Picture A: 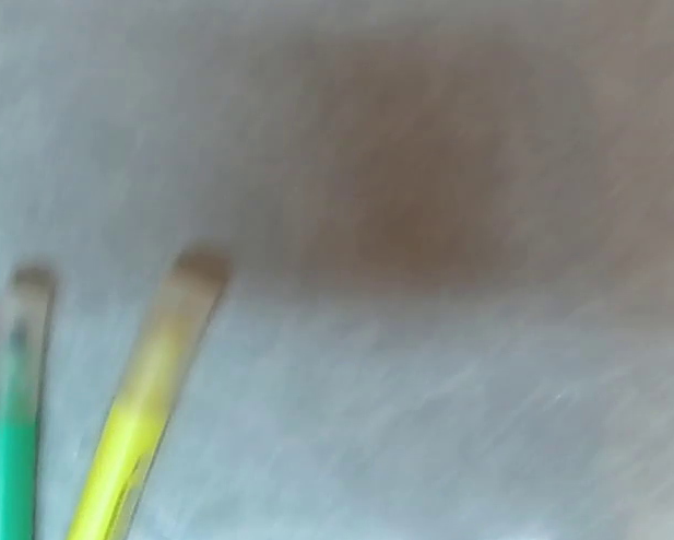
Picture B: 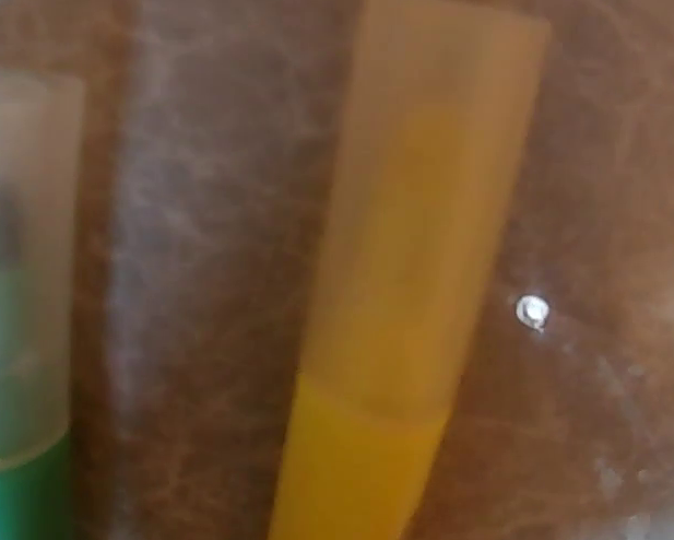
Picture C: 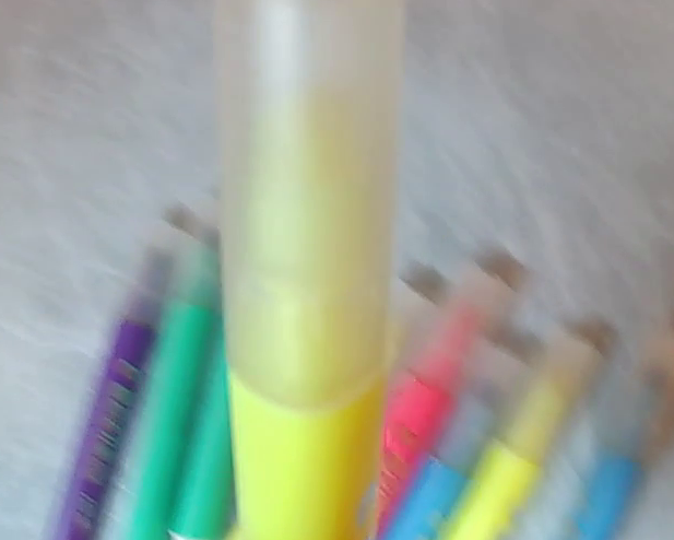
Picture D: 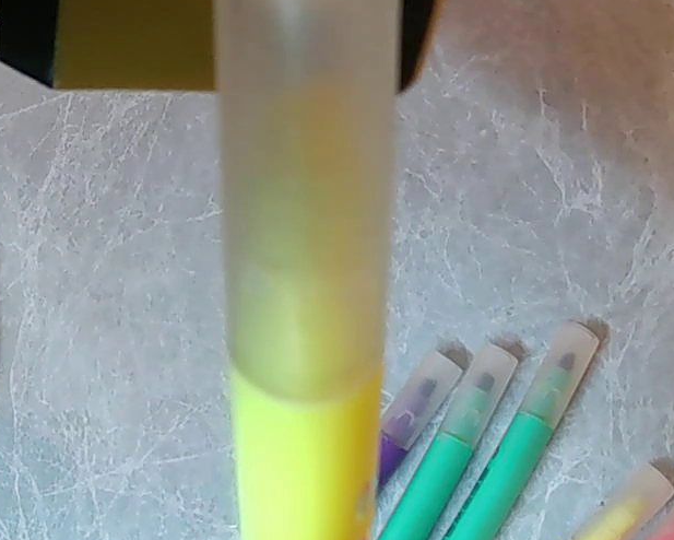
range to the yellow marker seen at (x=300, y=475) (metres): 0.069
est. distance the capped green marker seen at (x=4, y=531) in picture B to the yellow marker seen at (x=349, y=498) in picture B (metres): 0.039
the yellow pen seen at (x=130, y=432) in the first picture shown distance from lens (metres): 0.196
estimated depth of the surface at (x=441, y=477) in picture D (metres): 0.248
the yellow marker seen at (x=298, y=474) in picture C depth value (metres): 0.068
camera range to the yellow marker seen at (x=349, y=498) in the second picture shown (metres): 0.068
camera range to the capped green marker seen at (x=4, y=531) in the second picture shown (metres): 0.072
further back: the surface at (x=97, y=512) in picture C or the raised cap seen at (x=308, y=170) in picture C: surface at (x=97, y=512) in picture C
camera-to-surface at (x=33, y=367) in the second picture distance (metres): 0.068
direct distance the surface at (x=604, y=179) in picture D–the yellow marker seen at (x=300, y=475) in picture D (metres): 0.244
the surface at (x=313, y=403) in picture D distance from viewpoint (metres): 0.066
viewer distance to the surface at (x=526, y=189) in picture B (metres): 0.070
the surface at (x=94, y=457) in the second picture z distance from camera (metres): 0.081
